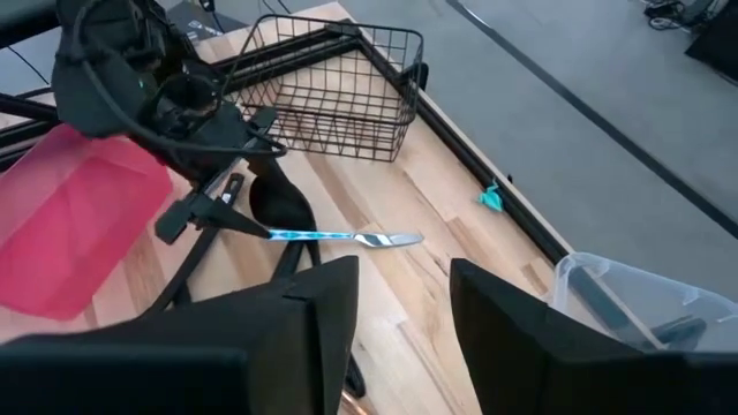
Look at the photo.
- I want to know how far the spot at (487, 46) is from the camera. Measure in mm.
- 2257 millimetres
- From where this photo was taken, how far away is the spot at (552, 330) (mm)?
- 64 millimetres
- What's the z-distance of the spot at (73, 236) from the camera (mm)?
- 544 millimetres
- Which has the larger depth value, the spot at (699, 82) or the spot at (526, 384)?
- the spot at (699, 82)
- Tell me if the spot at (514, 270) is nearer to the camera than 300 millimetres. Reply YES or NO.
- NO
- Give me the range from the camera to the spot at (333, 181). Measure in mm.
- 615 millimetres
